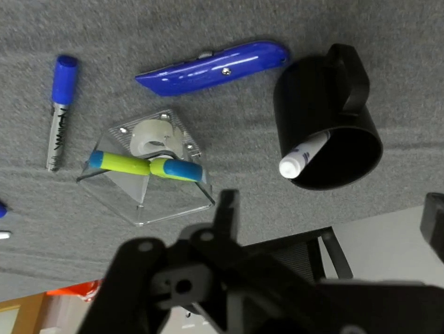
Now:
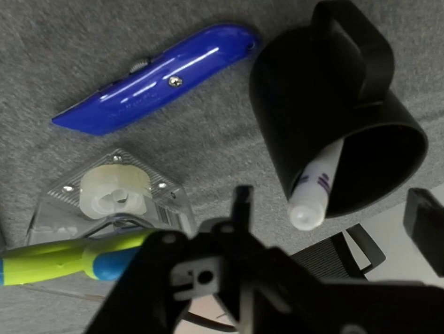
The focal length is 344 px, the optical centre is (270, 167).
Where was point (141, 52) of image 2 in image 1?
[209, 46]
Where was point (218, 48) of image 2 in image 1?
[260, 56]
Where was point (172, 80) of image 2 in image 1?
[224, 70]
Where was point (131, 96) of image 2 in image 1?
[193, 74]
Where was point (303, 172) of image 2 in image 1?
[296, 147]
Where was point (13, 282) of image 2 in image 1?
[106, 167]
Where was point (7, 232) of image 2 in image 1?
[65, 153]
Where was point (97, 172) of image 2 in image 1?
[149, 123]
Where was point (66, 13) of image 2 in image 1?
[171, 11]
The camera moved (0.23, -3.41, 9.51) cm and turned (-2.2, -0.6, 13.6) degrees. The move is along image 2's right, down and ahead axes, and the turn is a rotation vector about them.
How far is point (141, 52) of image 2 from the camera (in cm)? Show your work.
In image 1: (209, 46)
Lens distortion: small
Corrected for the turn = (209, 46) rotated by (2.2, 0.6, -13.6) degrees = (183, 49)
Disparity in x = 183 − 141 = 42 px
Pixels from centre = 183 − 270 = -87 px
Depth = (focal length × move right − pixels from centre × move ahead) / disparity = (344 × 0.23 − (-87) × 9.51) / 42 = (79.12 − (-827.37)) / 42 = 906.49 / 42 = 21.6 cm
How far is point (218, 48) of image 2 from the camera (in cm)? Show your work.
In image 1: (260, 56)
Lens distortion: small
Corrected for the turn = (260, 56) rotated by (2.2, 0.6, -13.6) degrees = (236, 47)
Disparity in x = 236 − 218 = 18 px
Pixels from centre = 236 − 270 = -34 px
Depth = (focal length × move right − pixels from centre × move ahead) / disparity = (344 × 0.23 − (-34) × 9.51) / 18 = (79.12 − (-323.34)) / 18 = 402.46 / 18 = 22.4 cm
